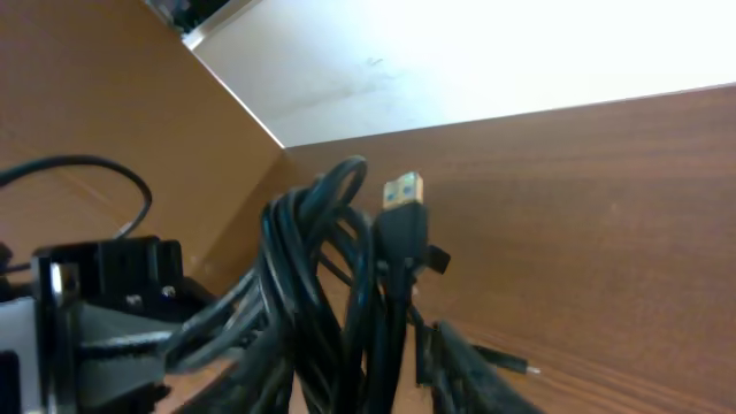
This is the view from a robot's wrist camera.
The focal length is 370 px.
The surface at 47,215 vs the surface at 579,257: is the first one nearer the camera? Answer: Nope.
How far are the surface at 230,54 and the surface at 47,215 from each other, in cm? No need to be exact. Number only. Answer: 52
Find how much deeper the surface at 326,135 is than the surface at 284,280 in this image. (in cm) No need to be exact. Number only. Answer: 88
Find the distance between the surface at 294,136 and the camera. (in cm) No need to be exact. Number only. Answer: 107
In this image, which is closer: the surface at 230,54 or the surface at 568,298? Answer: surface at 568,298
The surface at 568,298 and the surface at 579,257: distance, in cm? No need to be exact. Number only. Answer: 5
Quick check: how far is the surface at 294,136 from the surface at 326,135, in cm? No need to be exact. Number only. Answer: 13
